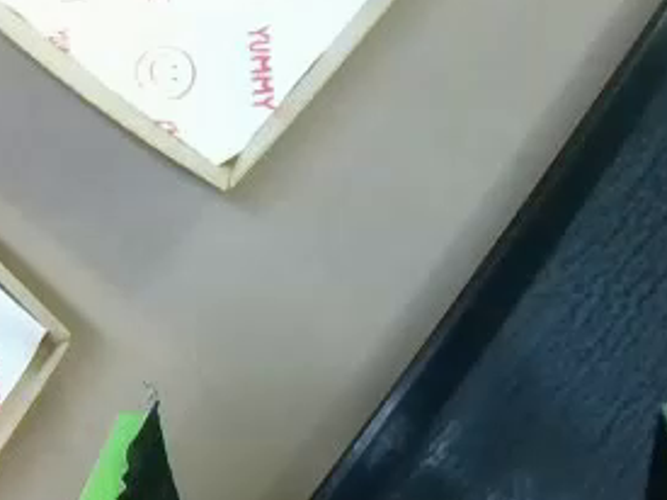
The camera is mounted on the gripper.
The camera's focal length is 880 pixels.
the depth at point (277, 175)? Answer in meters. 0.254
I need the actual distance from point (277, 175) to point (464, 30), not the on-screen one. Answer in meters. 0.073
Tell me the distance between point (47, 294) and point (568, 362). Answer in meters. 0.153
